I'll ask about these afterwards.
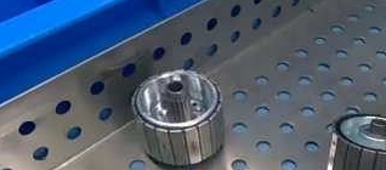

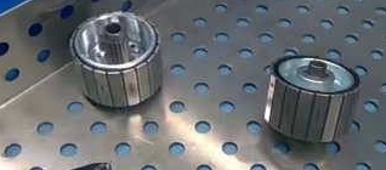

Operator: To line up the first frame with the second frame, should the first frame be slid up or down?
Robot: up
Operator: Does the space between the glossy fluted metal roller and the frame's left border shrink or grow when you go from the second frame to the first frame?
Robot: grow
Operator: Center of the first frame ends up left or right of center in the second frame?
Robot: left
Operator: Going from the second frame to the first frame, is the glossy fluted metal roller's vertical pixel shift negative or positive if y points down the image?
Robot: positive
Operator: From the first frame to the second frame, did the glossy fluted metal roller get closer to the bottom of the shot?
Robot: no
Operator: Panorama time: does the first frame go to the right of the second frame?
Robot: no
